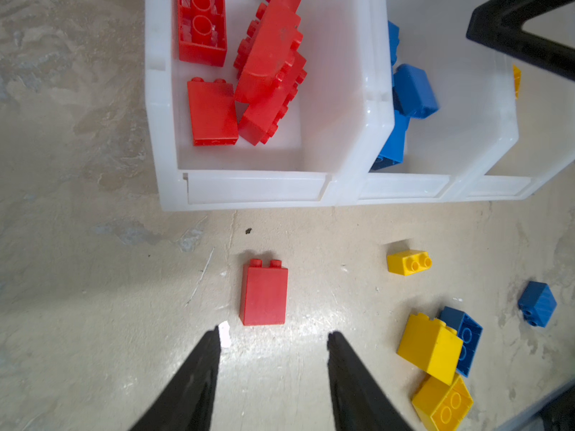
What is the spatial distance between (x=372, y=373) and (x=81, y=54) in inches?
12.77

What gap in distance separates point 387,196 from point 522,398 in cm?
31.1

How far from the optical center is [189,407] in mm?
68

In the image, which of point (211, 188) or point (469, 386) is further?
point (469, 386)

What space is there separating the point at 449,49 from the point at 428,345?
0.786ft

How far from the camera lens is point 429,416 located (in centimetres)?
22.0

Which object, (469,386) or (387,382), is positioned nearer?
(387,382)

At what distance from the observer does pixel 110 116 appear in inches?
6.14

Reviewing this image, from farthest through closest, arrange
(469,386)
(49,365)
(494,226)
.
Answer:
(494,226), (469,386), (49,365)

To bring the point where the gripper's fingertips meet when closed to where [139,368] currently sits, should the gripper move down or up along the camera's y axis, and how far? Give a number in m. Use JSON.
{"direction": "down", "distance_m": 0.046}

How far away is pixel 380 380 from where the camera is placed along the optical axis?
22.8 centimetres

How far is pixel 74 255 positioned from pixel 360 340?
22.7cm

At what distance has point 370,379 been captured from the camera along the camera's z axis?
7.3 cm

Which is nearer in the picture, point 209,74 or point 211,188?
point 211,188

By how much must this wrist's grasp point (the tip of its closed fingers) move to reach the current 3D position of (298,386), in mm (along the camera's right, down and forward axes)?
(14, 79, 103)

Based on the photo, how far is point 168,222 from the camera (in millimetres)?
167

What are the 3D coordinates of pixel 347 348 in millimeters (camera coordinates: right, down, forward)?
(20, 42, 85)

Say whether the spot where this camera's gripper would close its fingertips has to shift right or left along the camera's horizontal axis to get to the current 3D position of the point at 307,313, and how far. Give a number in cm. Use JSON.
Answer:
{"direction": "right", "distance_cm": 2.1}

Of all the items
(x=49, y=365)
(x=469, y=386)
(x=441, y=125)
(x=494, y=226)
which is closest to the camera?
(x=49, y=365)

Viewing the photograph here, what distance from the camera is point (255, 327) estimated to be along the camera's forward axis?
0.187 metres

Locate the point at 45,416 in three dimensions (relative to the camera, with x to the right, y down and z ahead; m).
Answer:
(-0.142, 0.110, 0.138)

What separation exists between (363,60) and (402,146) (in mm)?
88

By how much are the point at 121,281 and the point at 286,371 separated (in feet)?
0.450

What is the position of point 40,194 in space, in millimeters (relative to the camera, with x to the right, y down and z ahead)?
(-152, -12, 141)

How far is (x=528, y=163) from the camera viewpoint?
26.1cm

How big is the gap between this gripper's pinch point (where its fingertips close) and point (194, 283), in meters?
0.098

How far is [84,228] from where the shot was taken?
14.8 centimetres
